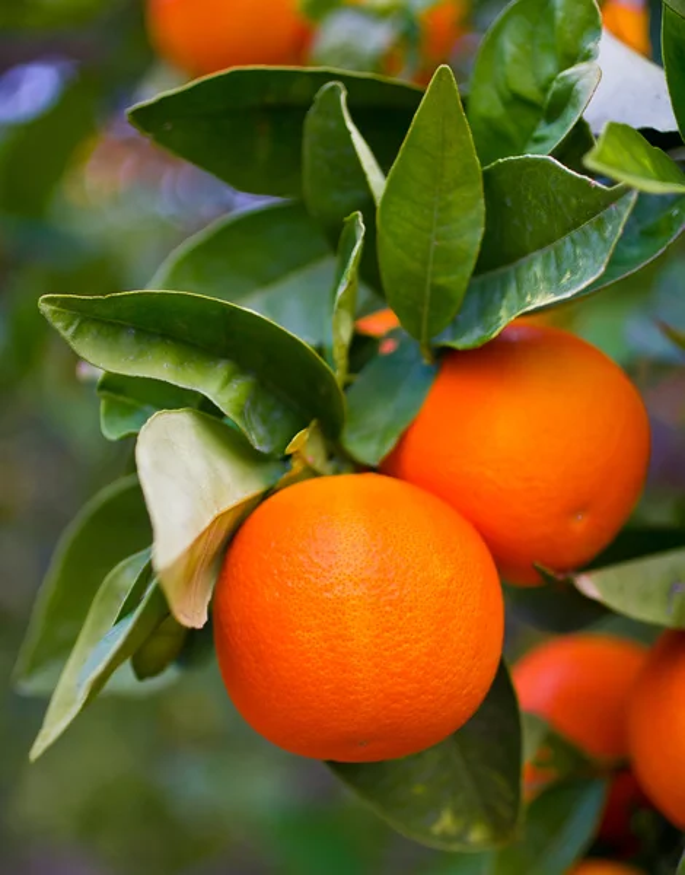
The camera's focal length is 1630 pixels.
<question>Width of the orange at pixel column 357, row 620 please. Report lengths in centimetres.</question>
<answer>Approx. 7.4 centimetres.</answer>
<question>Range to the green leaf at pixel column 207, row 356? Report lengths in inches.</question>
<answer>Approx. 17.4 inches.</answer>
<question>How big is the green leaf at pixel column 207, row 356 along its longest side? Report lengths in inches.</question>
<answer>Approx. 3.4 inches.</answer>
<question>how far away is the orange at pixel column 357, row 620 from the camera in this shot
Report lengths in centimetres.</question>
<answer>Approx. 40.9 centimetres.</answer>
